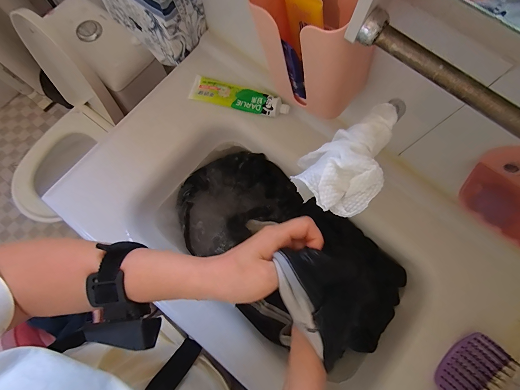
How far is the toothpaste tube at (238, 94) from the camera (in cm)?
54.4
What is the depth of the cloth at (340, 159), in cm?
25.9
